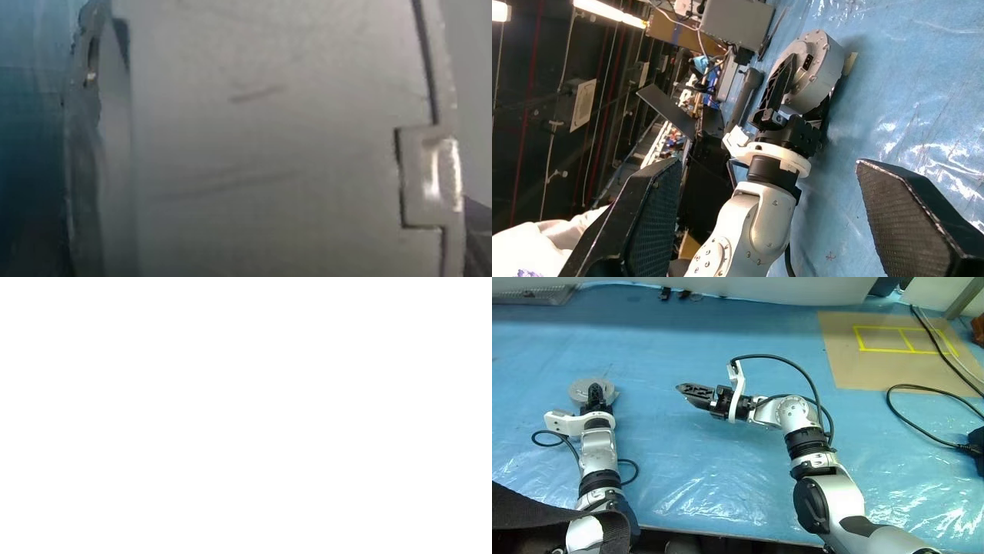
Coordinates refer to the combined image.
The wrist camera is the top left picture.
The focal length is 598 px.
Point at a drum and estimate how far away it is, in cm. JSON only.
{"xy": [268, 155], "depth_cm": 5.7}
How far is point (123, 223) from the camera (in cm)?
6.3
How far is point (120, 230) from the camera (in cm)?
6.3
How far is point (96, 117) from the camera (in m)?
0.065
